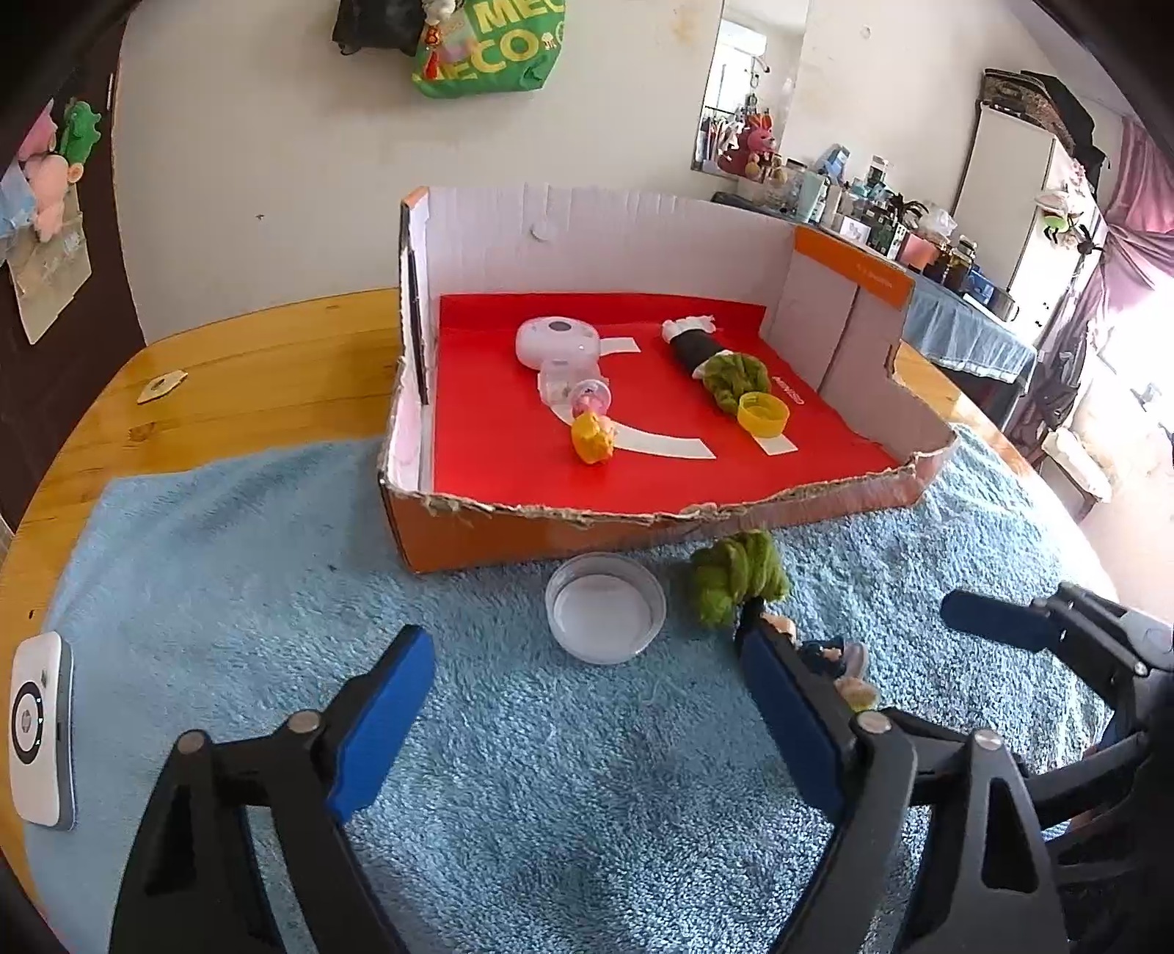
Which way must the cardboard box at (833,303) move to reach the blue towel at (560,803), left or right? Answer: left
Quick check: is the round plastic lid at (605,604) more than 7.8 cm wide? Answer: No.
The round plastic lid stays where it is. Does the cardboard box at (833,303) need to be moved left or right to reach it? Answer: left
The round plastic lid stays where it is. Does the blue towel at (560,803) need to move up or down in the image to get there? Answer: up
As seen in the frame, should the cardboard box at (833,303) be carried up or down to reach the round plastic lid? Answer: down
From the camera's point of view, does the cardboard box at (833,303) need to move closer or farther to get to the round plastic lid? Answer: closer
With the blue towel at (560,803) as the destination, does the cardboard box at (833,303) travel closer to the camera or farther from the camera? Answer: closer
